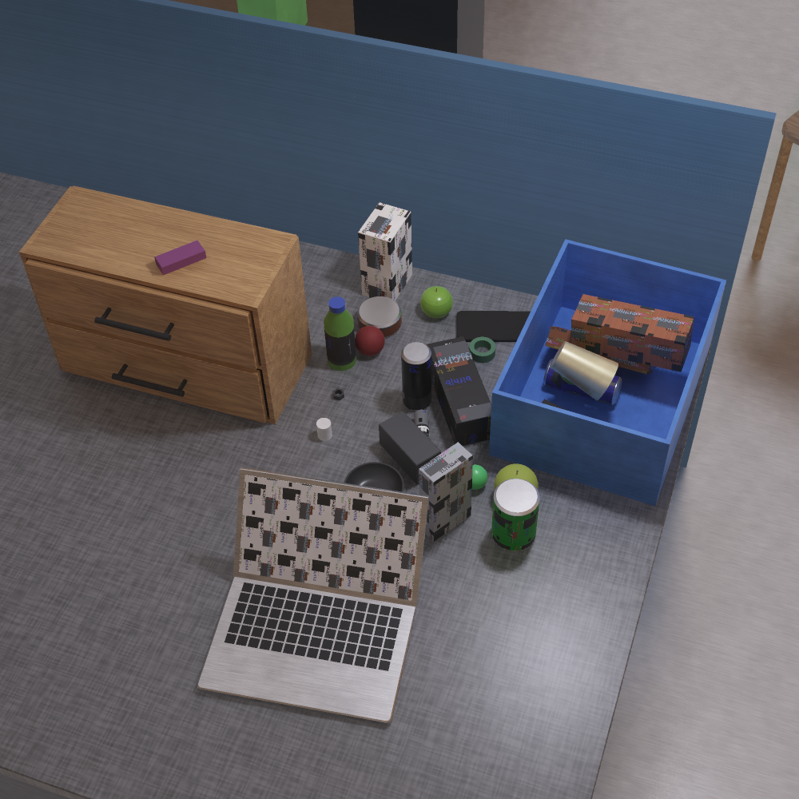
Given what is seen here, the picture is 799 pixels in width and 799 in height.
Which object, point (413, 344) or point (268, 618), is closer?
point (268, 618)

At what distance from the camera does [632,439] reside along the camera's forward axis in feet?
6.58

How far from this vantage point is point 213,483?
85.00 inches

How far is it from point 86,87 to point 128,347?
2.957 ft

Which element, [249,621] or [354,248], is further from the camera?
[354,248]

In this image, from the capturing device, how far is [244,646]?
193.8 centimetres

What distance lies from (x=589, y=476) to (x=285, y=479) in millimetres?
528

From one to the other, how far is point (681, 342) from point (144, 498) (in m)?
0.96

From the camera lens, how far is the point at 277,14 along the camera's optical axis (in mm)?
4109

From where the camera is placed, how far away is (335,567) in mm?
1984

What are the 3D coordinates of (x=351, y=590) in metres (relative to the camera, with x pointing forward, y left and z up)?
(1.990, 0.078, -0.307)

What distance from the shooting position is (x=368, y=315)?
7.758 ft

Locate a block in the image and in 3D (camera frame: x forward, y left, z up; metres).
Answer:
[407, 444], at (2.132, -0.013, -0.078)

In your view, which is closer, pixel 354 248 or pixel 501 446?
pixel 501 446

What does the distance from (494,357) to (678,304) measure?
0.35 meters

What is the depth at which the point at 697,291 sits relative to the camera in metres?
2.25

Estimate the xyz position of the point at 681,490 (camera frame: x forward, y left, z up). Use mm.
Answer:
(3033, -691, -224)

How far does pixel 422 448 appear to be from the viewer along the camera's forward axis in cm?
212.5

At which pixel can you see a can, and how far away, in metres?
(380, 315), 2.364 metres
